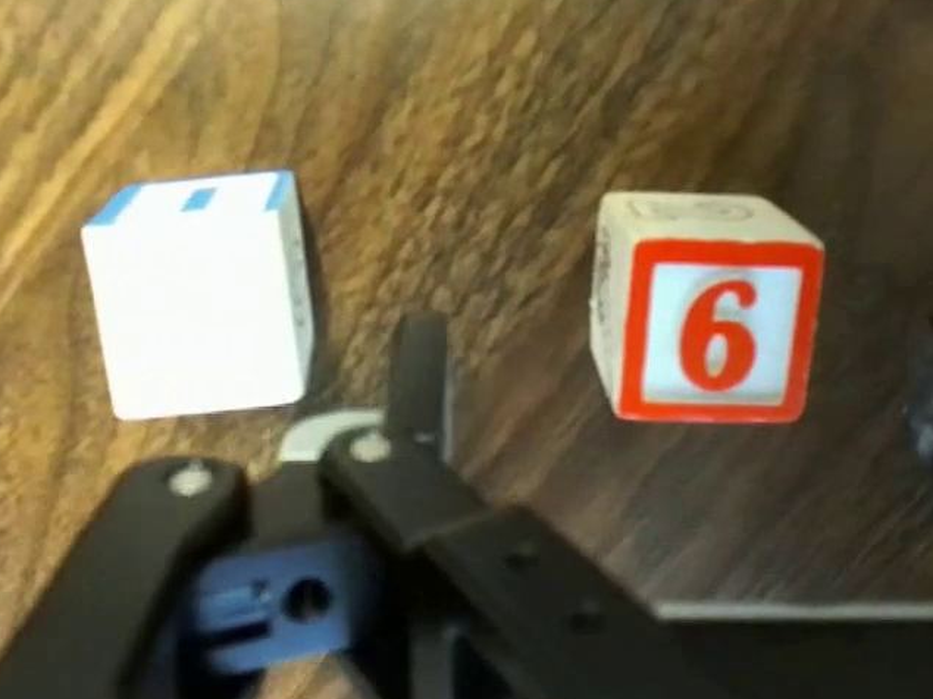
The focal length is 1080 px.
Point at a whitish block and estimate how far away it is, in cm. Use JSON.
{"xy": [204, 303], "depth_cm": 16.0}
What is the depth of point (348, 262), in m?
0.191
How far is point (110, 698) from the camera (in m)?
0.083
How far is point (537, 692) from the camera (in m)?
0.081
